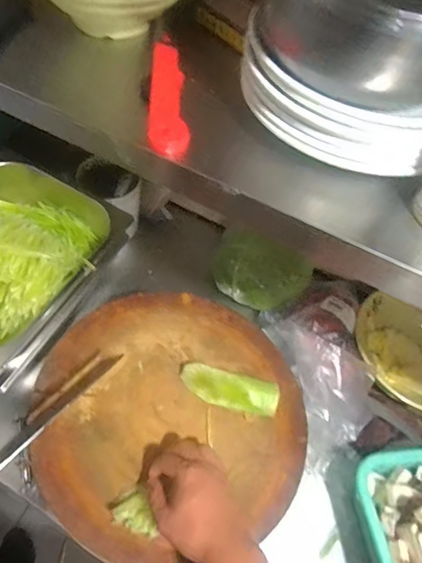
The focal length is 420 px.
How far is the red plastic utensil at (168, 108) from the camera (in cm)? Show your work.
Opposite edges: (169, 41), (169, 159)
Physical span: about 12.0 cm
Span in pixels = 159 - 41 = 118 px
Distance = focal length * physical span / span in pixels = 420 * 12.0 / 118 = 42.7 cm
